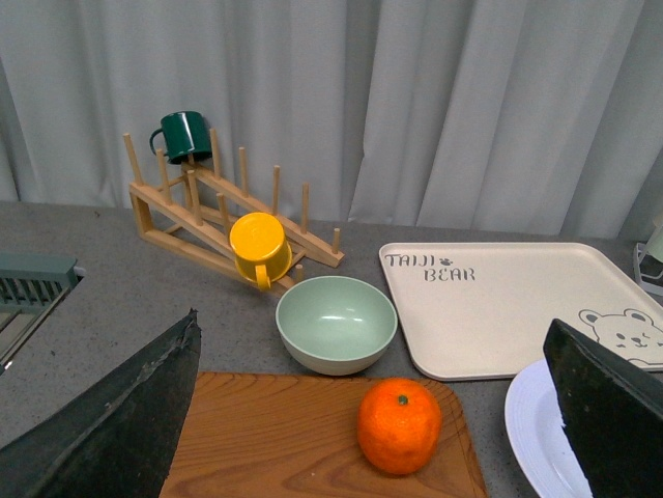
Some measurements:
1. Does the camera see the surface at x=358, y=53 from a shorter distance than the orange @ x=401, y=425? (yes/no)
no
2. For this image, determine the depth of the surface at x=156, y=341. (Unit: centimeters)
It's about 9cm away.
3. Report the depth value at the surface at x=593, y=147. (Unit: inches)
It's 27in away.
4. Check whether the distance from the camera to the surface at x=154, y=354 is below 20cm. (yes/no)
yes
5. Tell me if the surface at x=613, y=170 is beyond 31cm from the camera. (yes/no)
yes
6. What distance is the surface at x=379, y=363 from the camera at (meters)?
Its depth is about 0.48m.
